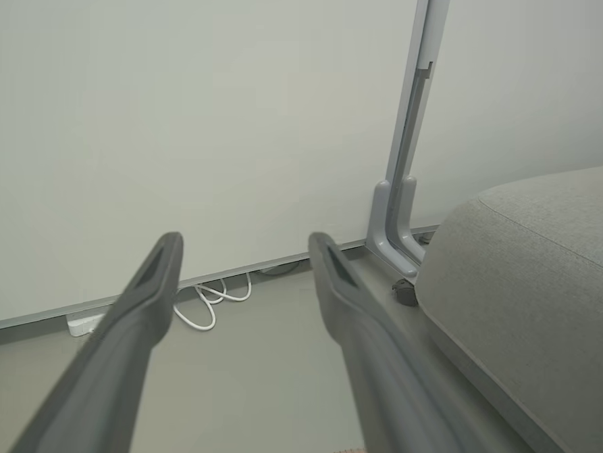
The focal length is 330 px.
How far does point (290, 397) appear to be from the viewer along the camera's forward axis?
586 mm

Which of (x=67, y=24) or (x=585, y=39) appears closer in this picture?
(x=67, y=24)

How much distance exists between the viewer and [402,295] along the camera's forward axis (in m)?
0.809

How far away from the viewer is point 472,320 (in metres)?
0.530

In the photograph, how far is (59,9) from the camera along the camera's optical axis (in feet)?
1.313

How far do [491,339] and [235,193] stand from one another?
1.606 feet

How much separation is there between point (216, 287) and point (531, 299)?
0.617 meters

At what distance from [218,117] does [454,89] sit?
53.4 cm

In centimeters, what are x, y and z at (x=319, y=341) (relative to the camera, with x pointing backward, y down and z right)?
(-69.4, 23.6, 3.7)

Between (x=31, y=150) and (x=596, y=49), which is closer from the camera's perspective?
(x=31, y=150)

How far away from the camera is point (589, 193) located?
0.507 meters

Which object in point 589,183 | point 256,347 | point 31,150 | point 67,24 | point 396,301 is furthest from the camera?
point 396,301

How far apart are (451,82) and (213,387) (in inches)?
31.42

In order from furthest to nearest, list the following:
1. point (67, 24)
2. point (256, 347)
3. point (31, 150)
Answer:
point (256, 347), point (31, 150), point (67, 24)

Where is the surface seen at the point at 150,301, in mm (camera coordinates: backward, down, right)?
(-75, 18, -36)

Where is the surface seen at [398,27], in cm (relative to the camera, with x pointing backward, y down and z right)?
(-63.9, -38.0, 18.4)

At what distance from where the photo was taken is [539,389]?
44.7 cm

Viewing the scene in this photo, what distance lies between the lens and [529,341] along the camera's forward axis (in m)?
0.453

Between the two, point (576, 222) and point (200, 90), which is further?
point (200, 90)

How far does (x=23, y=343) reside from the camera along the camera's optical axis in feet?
2.038

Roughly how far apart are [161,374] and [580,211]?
70.8cm

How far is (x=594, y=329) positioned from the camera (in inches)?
15.24

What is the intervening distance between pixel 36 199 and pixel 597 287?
2.588 ft
